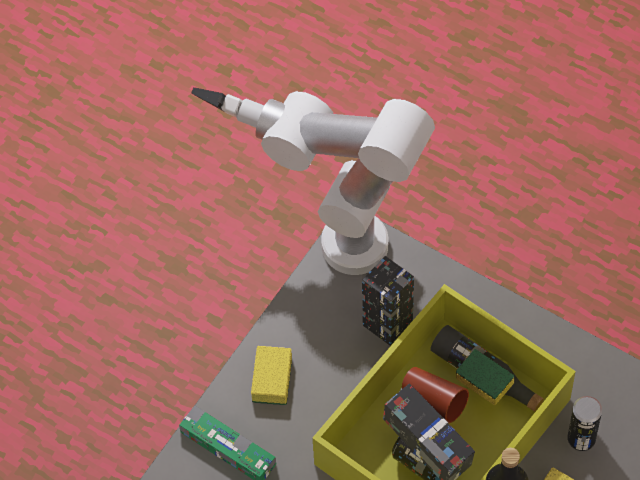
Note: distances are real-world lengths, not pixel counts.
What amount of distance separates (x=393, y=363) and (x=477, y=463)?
242 mm

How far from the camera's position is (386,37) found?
5.057 meters

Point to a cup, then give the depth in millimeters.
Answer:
(438, 393), 3739 millimeters

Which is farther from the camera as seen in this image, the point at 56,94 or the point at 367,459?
the point at 56,94

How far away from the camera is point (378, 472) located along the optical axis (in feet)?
12.536

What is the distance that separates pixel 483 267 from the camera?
186.18 inches

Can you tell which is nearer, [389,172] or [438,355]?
[389,172]

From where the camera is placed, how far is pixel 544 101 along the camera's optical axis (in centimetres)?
495.1

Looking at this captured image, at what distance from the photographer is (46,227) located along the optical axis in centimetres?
481.3

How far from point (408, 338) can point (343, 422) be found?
20.1 cm

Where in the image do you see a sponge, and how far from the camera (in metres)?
(485, 377), 3.809 metres

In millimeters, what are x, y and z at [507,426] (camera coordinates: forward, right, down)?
(3860, 351, 349)

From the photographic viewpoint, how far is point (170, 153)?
4.906 m

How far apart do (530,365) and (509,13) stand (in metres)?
1.453

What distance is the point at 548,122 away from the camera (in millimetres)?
4921

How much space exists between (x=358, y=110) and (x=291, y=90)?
6.79 inches

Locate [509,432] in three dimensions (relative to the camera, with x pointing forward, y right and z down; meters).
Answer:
(3.854, 0.354, 0.360)

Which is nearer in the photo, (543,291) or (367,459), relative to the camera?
(367,459)

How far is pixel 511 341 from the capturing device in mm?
3846
